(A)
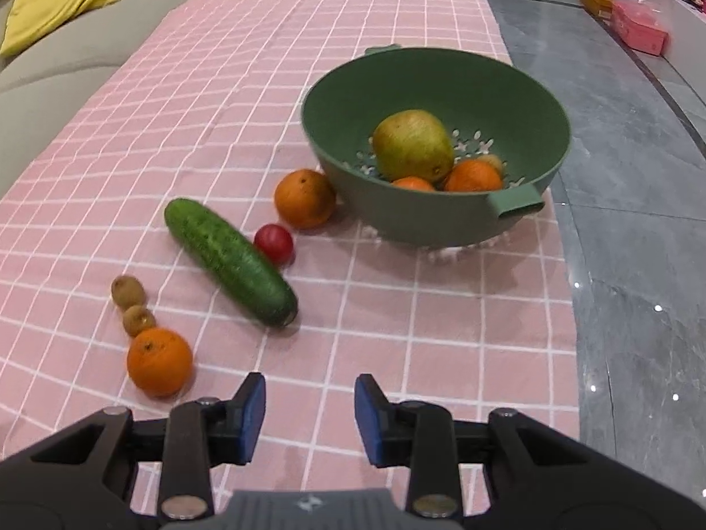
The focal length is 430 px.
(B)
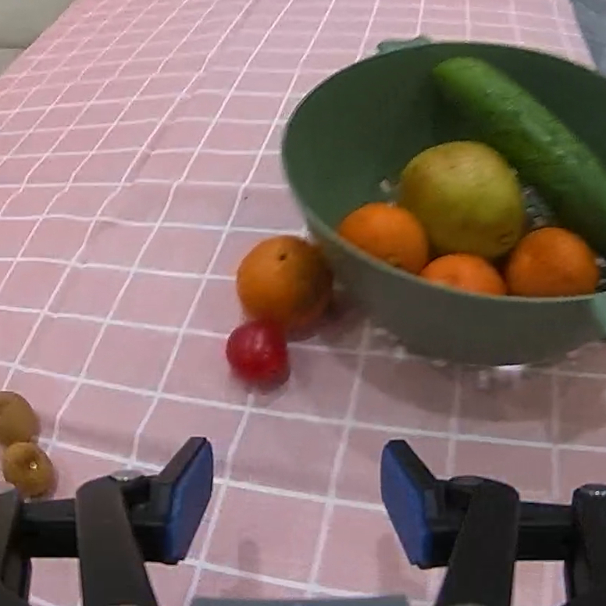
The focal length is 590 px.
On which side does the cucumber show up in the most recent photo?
right
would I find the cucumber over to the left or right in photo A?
left
